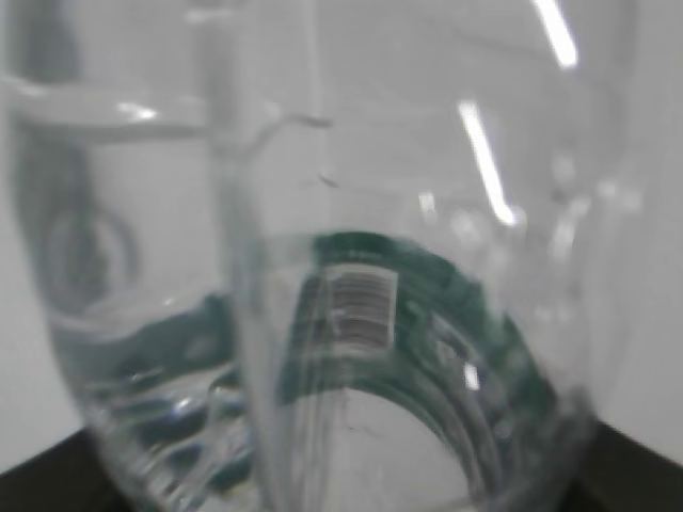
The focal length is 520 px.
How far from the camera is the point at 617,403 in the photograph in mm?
243

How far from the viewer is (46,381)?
32.5 centimetres

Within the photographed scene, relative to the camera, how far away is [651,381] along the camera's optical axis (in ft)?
0.785

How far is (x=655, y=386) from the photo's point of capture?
0.781ft

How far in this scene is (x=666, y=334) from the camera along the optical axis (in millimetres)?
239

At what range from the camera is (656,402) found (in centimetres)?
23.7

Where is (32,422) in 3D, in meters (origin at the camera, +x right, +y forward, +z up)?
(-0.184, 0.312, -0.110)

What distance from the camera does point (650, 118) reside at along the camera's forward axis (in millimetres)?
254

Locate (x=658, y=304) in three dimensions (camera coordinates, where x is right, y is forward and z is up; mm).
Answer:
(144, 241, -31)

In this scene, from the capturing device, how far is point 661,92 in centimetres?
25.0

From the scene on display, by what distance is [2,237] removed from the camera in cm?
29.7
